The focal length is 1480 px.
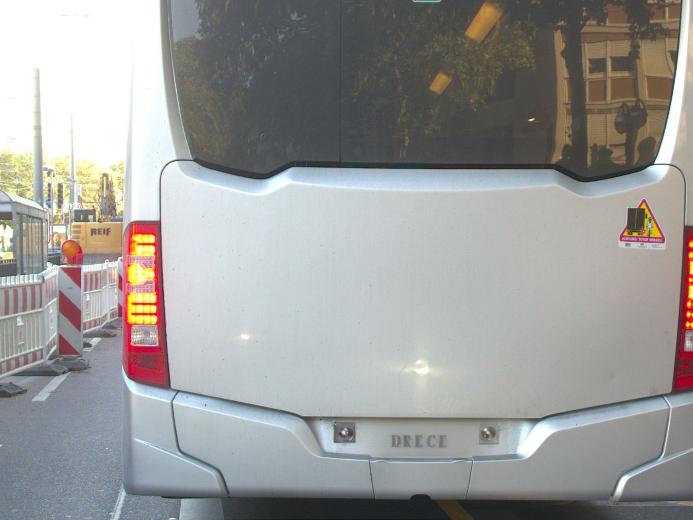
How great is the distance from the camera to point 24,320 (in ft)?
49.1

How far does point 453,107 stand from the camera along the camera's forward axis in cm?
604

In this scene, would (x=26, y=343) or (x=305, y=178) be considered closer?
(x=305, y=178)

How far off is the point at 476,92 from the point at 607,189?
0.66m

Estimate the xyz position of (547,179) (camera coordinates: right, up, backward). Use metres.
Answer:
(0.83, 0.33, -6.12)

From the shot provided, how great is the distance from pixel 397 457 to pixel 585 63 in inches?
69.4

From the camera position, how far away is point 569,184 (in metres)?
6.07

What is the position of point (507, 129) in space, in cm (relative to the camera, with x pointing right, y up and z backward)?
(66, 53, -604)

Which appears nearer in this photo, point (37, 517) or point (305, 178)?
point (305, 178)

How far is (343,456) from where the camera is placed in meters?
6.07

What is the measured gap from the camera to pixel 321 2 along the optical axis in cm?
605

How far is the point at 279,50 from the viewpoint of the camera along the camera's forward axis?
6046 millimetres

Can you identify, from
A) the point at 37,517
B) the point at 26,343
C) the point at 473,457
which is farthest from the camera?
the point at 26,343

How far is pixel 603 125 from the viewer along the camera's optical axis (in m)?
6.07

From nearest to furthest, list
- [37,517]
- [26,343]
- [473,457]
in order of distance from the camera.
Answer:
1. [473,457]
2. [37,517]
3. [26,343]

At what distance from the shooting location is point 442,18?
603cm

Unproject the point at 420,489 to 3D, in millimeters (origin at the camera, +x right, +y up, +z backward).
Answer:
(302, -926, -6050)

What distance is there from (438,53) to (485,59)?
0.79ft

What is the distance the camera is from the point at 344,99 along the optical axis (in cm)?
606

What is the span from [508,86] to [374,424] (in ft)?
4.86

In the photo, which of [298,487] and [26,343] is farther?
[26,343]

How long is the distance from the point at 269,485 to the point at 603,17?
7.67 ft

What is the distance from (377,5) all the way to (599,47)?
3.10 ft
